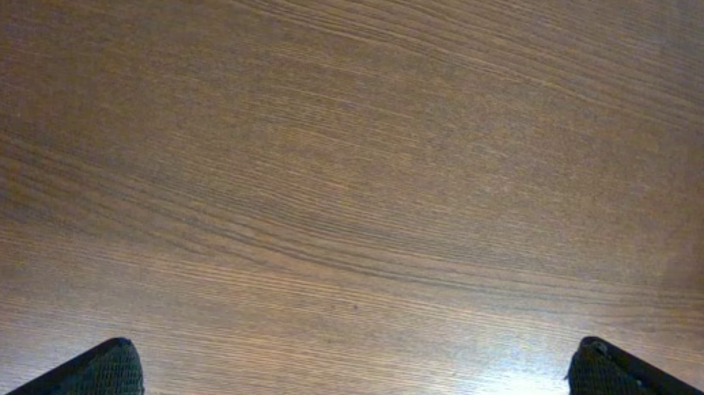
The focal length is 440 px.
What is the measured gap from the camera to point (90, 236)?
0.963 ft

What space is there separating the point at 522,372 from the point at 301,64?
289 mm

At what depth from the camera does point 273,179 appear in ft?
1.010

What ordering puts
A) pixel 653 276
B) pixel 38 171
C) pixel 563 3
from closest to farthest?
pixel 38 171 < pixel 563 3 < pixel 653 276

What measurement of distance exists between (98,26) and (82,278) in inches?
6.52

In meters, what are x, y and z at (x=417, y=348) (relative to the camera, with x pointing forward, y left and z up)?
(0.330, -0.050, -0.114)

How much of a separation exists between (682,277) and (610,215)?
0.291 ft

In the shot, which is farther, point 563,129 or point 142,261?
point 563,129

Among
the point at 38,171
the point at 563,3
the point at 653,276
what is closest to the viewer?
the point at 38,171

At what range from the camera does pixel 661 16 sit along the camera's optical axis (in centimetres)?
34.2

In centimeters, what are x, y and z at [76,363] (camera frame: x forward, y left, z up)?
(7.9, 4.9, -3.0)

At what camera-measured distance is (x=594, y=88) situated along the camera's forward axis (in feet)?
1.108

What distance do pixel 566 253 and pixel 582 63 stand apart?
0.148m

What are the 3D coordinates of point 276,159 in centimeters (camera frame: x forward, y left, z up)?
(30.7, 5.2, 2.6)

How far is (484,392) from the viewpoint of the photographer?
0.341 m

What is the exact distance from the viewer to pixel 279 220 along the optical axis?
12.20 inches

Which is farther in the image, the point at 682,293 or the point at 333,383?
the point at 682,293

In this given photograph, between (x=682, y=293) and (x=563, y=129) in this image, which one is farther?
(x=682, y=293)

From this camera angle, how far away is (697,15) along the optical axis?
347 mm

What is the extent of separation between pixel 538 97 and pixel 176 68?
26.1 cm

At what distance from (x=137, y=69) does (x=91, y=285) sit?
0.147 meters

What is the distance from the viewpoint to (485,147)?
1.076 feet

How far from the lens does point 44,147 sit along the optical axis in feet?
0.939
